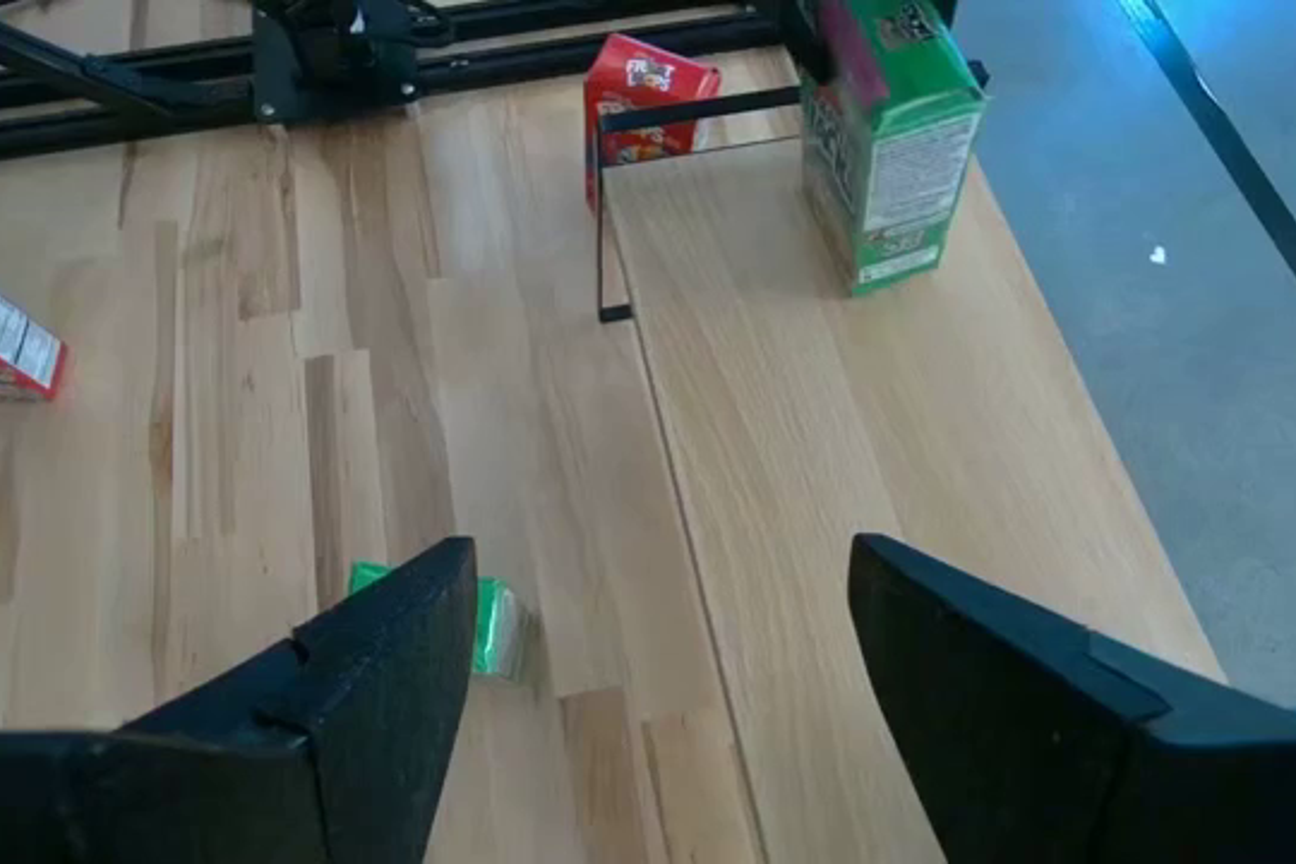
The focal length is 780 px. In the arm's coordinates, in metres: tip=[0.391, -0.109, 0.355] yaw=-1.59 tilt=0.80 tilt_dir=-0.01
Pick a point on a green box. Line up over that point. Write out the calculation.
Green box: at (889, 121)
Where the gripper would land: (621, 744)
Offset right in the picture ≈ 0.093 m
Offset up in the picture ≈ 0.191 m
Picture right, in the arm's axes = (cos(yaw), sin(yaw)) = (cos(-1.59), sin(-1.59)) = (-0.019, -1.000)
Picture up, in the arm's axes = (-sin(yaw), cos(yaw)) = (1.000, -0.019)
Move = offset right × picture right + offset up × picture up = 0.093 × (-0.019, -1.000) + 0.191 × (1.000, -0.019) = (0.189, -0.097) m
Target = tip + move = (0.391, -0.109) + (0.189, -0.097) = (0.580, -0.206) m
Length of the move = √(0.189² + (-0.097)²) = 0.212 m
Already lined up (within 0.02 m)? 0.212 ≥ 0.02, so no
